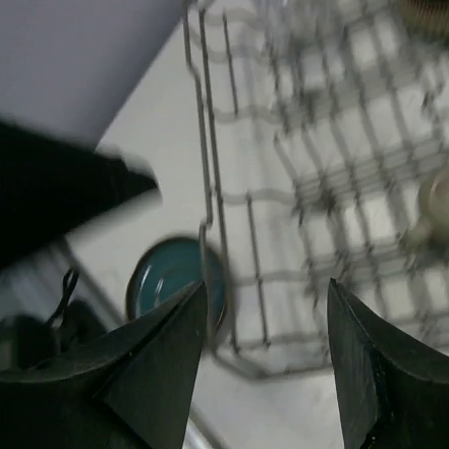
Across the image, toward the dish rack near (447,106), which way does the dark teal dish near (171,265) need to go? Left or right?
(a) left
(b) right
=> b
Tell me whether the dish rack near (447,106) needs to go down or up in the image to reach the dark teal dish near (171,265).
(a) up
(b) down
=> b
